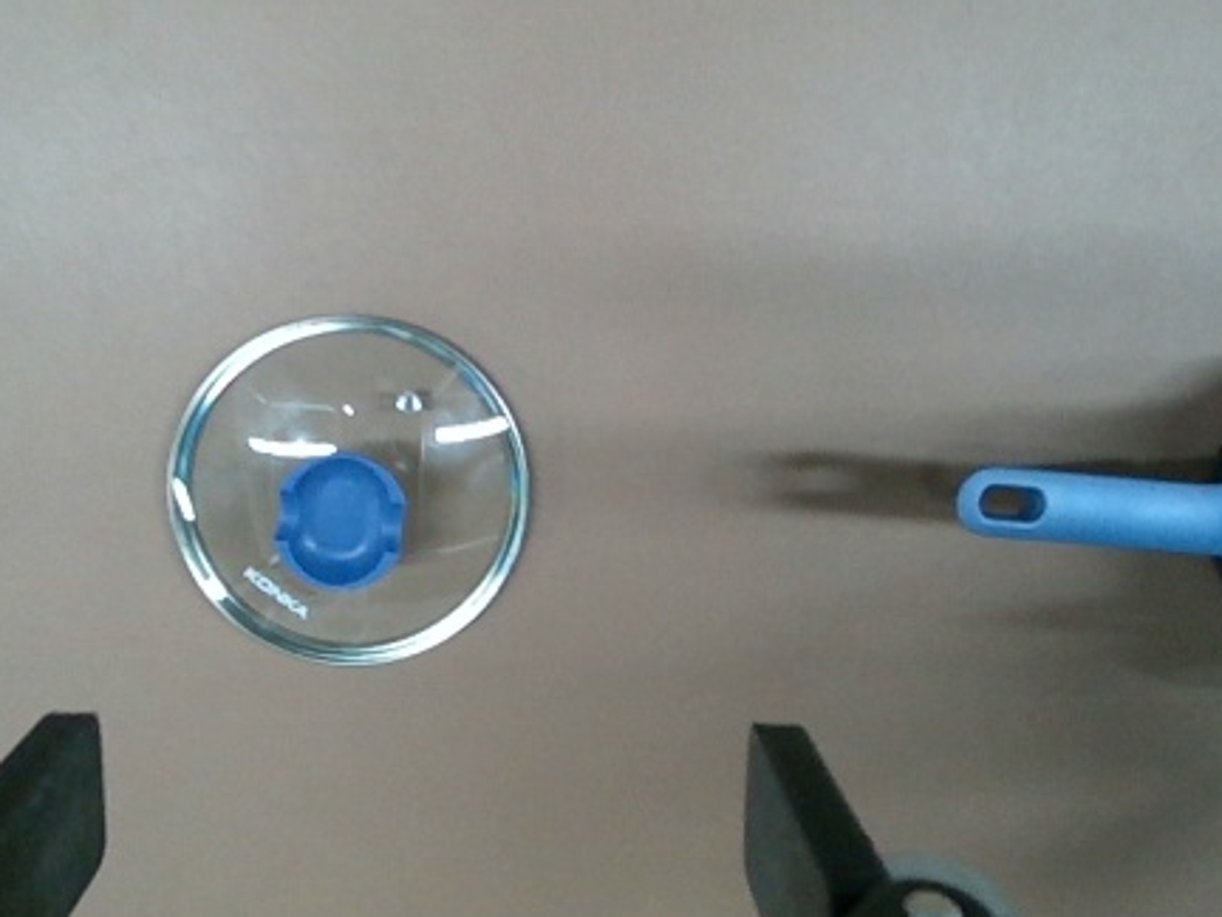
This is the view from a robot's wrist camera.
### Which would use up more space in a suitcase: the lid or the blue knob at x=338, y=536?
the lid

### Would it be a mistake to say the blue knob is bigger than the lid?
yes

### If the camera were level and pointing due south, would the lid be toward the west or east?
east

